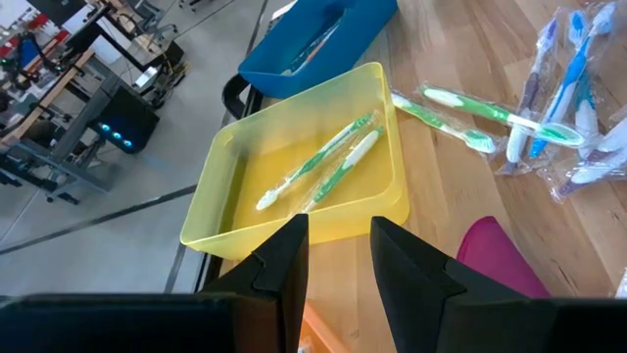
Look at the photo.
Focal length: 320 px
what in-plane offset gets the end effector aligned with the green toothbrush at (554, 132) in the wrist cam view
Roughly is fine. right by 18 centimetres, then up by 1 centimetre
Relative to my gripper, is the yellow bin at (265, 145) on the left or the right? left
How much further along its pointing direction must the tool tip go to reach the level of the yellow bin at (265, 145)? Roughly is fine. 37 centimetres
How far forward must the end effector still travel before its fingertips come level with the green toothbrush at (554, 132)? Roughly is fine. 15 centimetres
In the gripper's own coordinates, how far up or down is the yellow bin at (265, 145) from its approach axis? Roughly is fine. down by 6 centimetres
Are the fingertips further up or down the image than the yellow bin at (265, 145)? down
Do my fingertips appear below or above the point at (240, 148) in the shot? below
